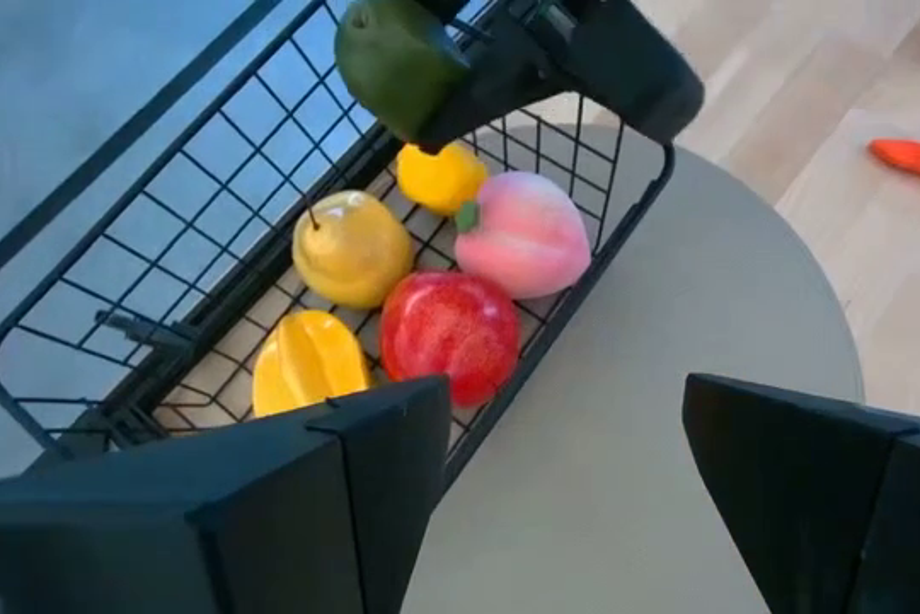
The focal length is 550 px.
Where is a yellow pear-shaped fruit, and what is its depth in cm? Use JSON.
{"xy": [353, 251], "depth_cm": 32.5}
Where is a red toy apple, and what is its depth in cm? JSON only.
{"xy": [452, 333], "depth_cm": 30.1}
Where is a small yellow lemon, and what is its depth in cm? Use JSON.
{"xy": [438, 174], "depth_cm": 36.3}
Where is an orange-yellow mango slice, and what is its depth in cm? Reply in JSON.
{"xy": [309, 365], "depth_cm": 32.2}
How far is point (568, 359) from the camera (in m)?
0.360
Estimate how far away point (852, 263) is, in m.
0.360
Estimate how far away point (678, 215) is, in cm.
38.2
